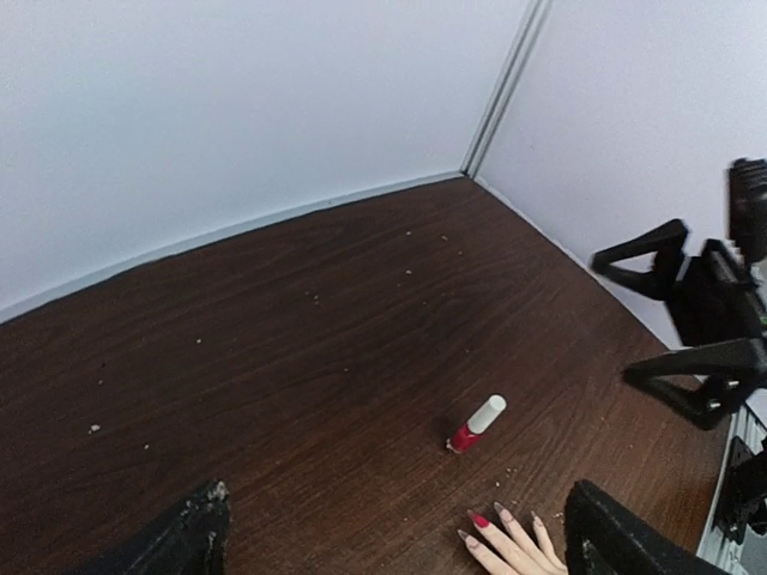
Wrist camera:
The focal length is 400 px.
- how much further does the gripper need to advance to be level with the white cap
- 19 cm
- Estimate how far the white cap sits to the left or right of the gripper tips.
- right: 8 cm
